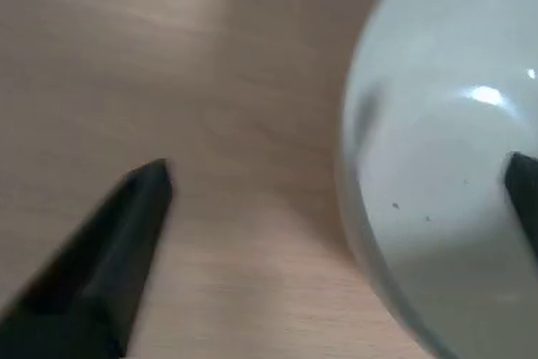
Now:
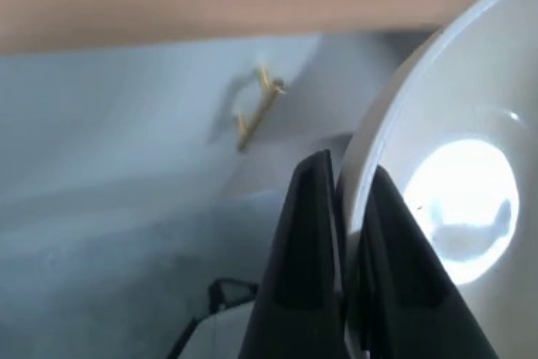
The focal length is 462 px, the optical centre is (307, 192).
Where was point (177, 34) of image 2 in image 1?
out of view
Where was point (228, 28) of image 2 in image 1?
out of view
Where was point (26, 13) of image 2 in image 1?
out of view
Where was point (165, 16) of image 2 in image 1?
out of view
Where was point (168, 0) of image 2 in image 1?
out of view
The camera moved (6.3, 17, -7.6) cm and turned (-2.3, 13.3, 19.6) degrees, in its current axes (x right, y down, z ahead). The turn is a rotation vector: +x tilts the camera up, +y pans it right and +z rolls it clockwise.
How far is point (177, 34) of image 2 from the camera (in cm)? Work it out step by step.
In image 1: out of view, so can't triangulate
Depth by eye ≈ 21.4 cm
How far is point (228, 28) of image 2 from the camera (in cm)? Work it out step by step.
In image 1: out of view, so can't triangulate
Depth by eye ≈ 22.4 cm
